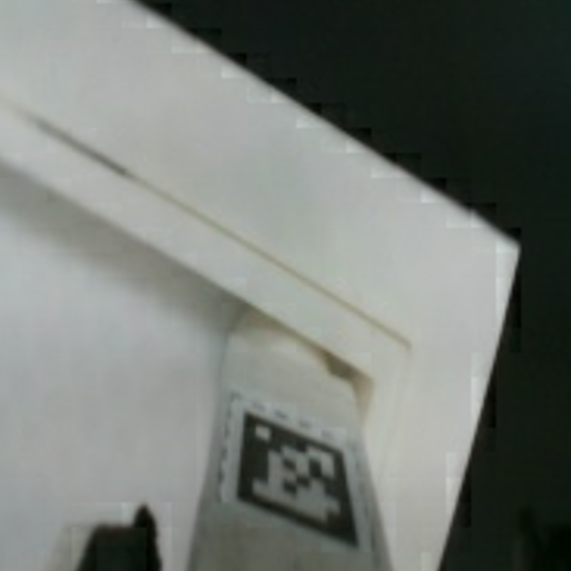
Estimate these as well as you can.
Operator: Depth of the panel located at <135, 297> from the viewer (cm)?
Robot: 14.1 cm
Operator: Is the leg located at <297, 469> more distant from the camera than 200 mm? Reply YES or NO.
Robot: NO
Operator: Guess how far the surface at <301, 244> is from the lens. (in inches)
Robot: 4.5 in
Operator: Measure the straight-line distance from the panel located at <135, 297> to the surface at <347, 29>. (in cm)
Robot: 7.3 cm
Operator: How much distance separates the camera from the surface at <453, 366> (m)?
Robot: 0.120 m
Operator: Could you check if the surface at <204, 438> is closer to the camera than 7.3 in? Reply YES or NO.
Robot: YES
